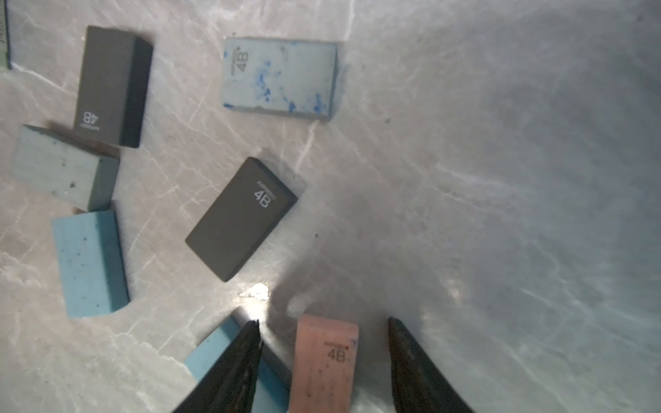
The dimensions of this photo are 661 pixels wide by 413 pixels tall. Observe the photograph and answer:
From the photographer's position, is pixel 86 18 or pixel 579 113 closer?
pixel 579 113

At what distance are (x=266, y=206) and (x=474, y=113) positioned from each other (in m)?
0.088

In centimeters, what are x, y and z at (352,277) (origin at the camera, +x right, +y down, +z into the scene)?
(1.3, 3.0, 9.9)

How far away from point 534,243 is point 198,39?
0.160m

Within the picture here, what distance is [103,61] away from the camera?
0.099m

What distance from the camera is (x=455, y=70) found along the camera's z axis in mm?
90

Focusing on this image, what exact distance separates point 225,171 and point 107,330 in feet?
0.325

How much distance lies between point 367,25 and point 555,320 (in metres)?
0.130

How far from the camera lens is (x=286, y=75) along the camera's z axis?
3.50 inches

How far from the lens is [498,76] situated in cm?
8.8

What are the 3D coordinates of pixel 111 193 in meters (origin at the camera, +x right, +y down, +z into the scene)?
(-0.102, -0.003, 0.111)

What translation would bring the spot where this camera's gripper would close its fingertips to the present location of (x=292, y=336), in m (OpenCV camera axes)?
(-0.014, 0.006, 0.009)

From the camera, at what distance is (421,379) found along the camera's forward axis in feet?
0.213

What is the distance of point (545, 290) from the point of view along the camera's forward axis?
0.292 ft

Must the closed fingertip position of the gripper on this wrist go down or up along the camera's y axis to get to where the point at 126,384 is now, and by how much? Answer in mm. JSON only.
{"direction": "down", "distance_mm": 36}

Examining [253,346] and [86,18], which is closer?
[253,346]

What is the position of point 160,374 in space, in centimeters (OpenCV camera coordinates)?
(-8.0, 8.0, 11.4)

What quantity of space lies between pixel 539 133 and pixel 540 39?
0.104 ft

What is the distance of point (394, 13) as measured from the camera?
0.091m

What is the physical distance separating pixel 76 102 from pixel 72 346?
117mm

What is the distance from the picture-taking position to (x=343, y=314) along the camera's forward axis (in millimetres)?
100

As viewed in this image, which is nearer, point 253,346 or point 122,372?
point 253,346

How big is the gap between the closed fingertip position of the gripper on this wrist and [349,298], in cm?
1.7

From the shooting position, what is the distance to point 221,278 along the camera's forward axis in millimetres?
98

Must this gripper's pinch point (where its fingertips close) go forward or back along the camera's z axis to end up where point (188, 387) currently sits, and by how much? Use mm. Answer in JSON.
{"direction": "forward", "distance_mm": 17}
